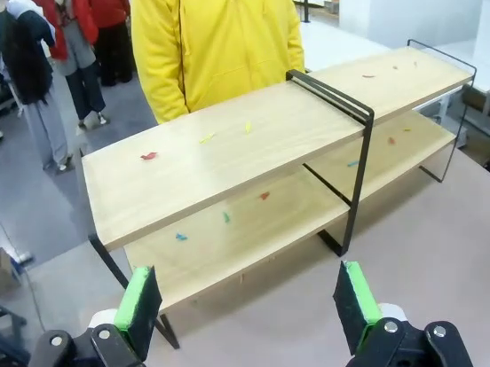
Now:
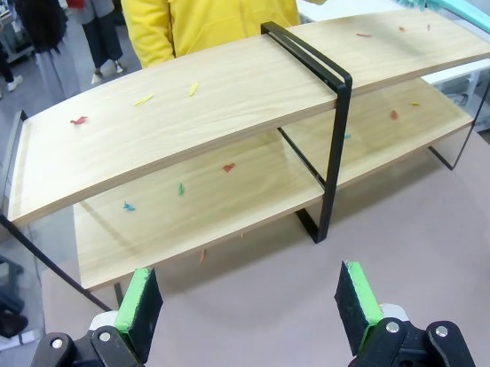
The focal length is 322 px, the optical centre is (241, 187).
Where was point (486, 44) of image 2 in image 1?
[463, 72]
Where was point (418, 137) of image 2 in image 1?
[414, 157]
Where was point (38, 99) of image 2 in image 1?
[23, 152]
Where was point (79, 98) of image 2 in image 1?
[137, 137]
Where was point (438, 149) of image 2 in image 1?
[427, 166]
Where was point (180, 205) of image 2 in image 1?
[228, 231]
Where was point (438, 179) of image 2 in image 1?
[431, 192]
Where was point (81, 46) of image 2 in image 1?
[65, 98]
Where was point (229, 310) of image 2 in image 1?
[275, 324]
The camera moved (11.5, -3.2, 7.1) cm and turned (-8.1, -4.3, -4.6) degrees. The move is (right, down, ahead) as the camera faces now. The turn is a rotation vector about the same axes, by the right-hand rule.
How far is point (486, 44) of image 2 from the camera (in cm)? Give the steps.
In image 1: (463, 72)
Lens distortion: too large to triangulate
Depth ≈ 43.0 cm
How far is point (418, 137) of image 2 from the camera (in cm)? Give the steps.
In image 1: (414, 157)
Lens distortion: too large to triangulate
Depth ≈ 53.9 cm
